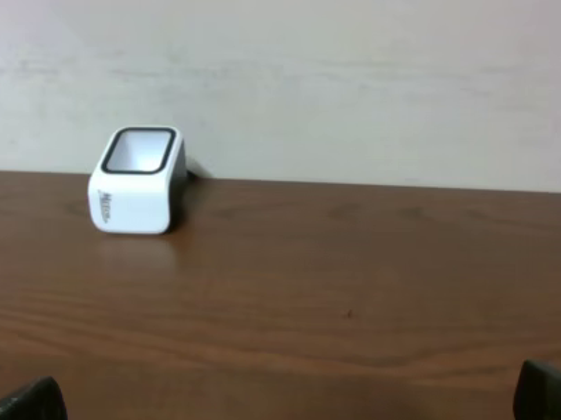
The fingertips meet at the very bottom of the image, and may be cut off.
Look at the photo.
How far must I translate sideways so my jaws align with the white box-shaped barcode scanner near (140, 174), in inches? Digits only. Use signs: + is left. +5.8
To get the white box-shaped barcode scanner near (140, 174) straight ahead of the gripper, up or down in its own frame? down
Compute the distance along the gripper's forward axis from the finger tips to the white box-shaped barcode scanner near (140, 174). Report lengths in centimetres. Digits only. 38.0
